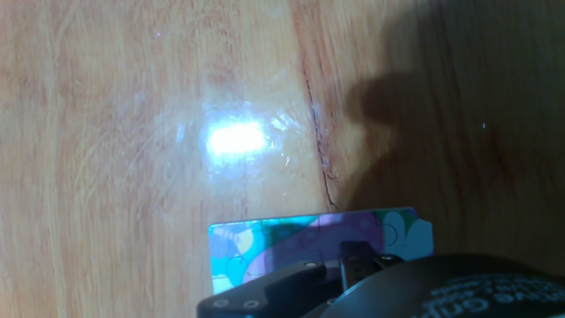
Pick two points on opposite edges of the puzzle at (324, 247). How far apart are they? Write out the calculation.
True size ≈ 12.0 cm
Edge pixels: (211, 259), (431, 237)
Apparent size = sqrt((431 - 211)^2 + (259 - 237)^2) = 221 px
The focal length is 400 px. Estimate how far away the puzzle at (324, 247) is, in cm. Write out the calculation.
Depth = focal length * true size / apparent size = 400 * 12.0 / 221 = 21.7 cm
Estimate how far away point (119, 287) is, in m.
0.223
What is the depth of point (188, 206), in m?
0.219
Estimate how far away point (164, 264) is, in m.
0.222
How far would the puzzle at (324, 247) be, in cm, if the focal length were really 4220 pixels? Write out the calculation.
Depth = focal length * true size / apparent size = 4220 * 12.0 / 221 = 229.1 cm
